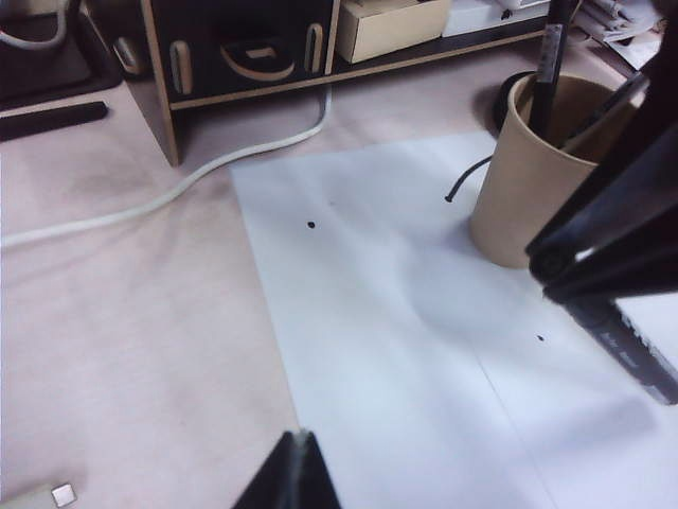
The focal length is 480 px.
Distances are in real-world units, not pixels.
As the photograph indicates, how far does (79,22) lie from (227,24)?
0.661 ft

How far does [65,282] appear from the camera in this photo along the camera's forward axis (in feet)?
0.809

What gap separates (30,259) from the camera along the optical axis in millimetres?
252

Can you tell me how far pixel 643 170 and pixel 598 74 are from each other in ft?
1.220

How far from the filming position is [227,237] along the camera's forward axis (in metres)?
0.279

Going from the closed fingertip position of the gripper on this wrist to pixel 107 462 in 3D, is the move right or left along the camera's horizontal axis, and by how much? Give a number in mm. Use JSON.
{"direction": "left", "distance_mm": 90}

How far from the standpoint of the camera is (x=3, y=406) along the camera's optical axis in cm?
20.7

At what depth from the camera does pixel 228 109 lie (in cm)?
34.7

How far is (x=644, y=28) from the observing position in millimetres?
415

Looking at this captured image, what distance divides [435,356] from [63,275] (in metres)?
0.197

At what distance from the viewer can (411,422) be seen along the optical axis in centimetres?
22.8

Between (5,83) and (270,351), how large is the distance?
0.876 feet

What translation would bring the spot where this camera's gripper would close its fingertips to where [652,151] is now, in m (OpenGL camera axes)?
(0.099, 0.069, -0.048)

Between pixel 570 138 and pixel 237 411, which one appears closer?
pixel 237 411

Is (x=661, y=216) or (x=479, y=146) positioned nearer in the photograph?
(x=661, y=216)

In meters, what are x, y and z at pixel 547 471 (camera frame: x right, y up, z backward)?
(0.092, -0.100, -0.223)

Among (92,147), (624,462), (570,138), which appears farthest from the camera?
(92,147)

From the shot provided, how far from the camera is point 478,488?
215 millimetres

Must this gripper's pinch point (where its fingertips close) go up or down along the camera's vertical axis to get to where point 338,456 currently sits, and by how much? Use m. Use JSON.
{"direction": "down", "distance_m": 0.051}

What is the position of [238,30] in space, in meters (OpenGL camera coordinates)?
(-0.059, 0.121, -0.260)

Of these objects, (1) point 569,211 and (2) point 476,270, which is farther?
(2) point 476,270

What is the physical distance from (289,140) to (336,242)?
8.6 centimetres

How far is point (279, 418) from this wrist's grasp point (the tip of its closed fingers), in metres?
0.133

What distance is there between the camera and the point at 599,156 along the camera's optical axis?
0.875ft

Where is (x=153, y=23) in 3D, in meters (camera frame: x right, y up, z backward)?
(-0.094, 0.112, -0.234)

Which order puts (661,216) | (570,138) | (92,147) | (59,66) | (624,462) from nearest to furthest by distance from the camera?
(661,216), (624,462), (570,138), (92,147), (59,66)

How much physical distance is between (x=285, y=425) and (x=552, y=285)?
0.131m
